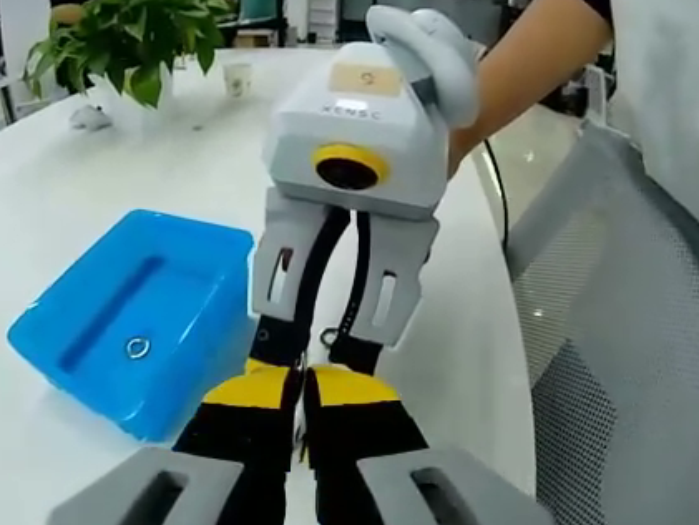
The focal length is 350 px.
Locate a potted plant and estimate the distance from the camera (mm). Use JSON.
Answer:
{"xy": [133, 17], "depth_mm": 351}

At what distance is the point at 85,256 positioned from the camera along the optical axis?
0.212m

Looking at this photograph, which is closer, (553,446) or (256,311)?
(256,311)

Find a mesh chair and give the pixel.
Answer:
[623, 374]

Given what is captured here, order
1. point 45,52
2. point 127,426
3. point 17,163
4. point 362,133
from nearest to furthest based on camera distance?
1. point 362,133
2. point 127,426
3. point 45,52
4. point 17,163

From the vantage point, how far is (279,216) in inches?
6.60

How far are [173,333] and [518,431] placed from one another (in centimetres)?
25.8

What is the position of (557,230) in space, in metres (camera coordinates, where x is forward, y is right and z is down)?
(0.314, 0.213, -0.025)

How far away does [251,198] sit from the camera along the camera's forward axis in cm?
39.2

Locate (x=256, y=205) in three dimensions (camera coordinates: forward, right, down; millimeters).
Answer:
(384, -105, -64)

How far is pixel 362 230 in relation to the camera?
0.170 m

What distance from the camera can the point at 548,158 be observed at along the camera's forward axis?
269.9 cm

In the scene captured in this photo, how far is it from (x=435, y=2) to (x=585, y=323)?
6660 millimetres

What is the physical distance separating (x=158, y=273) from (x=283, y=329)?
185mm

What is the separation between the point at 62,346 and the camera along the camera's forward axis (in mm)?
192

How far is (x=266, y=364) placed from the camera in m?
0.155

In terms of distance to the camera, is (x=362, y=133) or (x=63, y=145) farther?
(x=63, y=145)

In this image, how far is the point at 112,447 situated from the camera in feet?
0.529

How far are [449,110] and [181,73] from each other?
3.884 feet

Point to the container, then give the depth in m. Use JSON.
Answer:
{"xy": [83, 366], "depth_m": 0.195}
